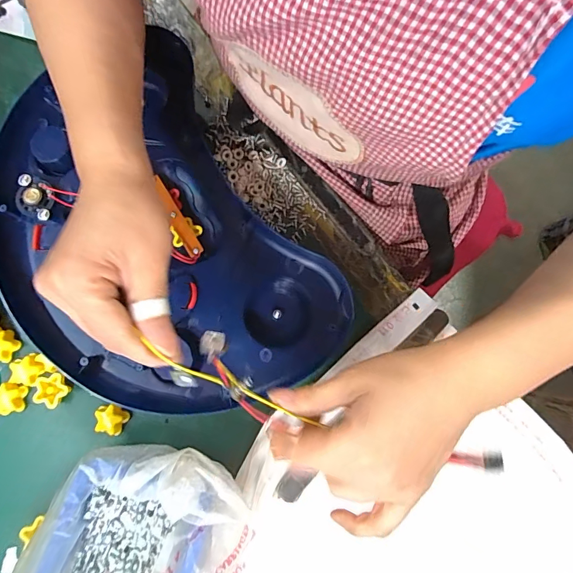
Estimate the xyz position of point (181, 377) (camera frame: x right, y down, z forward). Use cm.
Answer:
(-5.9, 4.9, 22.9)

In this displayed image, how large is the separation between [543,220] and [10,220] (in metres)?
1.384

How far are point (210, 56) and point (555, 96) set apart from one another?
334 mm

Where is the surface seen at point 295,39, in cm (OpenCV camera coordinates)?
(0.5, -13.4, 20.3)

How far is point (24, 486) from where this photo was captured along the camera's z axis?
33.6 cm

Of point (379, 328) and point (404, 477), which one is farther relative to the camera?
point (379, 328)

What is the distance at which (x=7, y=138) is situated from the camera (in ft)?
1.035

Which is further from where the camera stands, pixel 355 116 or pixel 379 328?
pixel 379 328

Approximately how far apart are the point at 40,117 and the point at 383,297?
0.342m

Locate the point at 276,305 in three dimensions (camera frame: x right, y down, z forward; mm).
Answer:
(-9, 13, 346)

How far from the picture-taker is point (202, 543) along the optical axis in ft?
0.908

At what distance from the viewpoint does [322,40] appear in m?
0.195

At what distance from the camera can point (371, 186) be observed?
1.231 ft

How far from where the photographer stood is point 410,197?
37.9 centimetres

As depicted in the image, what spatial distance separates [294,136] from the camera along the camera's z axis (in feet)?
1.025

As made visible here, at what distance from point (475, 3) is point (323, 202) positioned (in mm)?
227

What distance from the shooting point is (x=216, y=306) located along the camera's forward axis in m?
0.329

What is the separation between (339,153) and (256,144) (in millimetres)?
119

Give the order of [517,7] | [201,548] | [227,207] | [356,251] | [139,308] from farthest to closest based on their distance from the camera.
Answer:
[356,251] → [227,207] → [201,548] → [139,308] → [517,7]

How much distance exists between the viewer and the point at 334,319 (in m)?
0.328

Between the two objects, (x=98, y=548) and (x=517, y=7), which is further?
(x=98, y=548)

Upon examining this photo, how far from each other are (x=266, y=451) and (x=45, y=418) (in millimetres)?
189

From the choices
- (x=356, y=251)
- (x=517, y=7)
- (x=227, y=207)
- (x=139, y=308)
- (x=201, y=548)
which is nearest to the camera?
(x=517, y=7)
